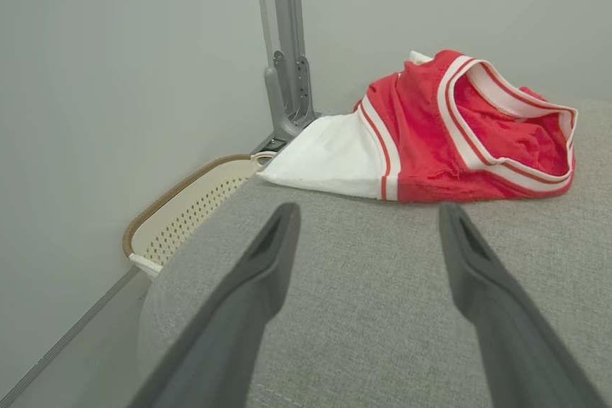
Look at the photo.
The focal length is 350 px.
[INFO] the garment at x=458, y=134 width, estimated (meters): 0.255
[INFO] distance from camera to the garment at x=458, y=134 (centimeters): 27.6
